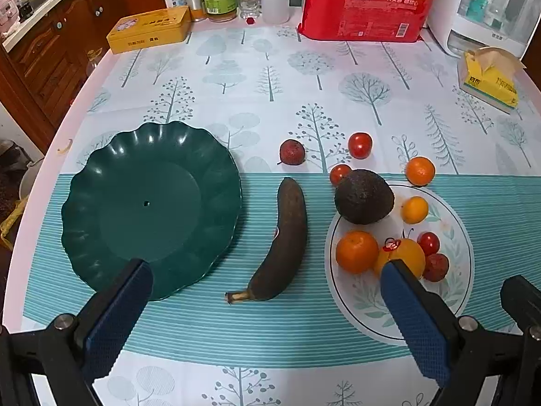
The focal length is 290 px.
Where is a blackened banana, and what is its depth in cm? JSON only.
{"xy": [282, 242], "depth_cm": 27.6}
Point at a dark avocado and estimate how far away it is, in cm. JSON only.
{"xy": [364, 196], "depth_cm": 27.6}
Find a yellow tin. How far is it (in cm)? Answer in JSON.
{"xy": [149, 29], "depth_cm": 49.6}
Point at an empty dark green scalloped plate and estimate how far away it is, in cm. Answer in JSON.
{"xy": [152, 207], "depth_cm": 32.4}
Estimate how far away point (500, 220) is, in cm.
30.2
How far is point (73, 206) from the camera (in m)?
0.309
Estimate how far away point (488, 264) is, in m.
0.273
